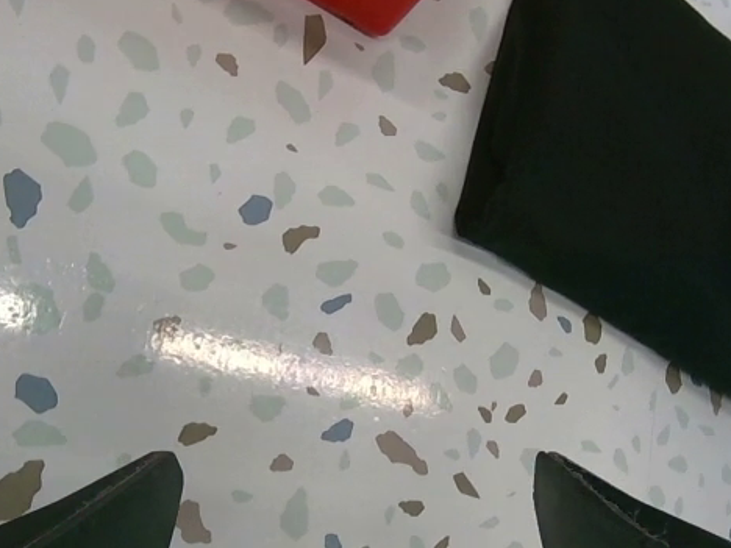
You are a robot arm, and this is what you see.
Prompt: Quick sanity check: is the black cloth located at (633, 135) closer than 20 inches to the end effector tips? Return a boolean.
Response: True

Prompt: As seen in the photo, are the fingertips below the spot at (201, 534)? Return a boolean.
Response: False

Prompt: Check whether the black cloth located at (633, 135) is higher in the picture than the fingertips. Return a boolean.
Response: True

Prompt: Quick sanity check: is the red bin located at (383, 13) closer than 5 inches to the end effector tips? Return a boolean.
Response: False

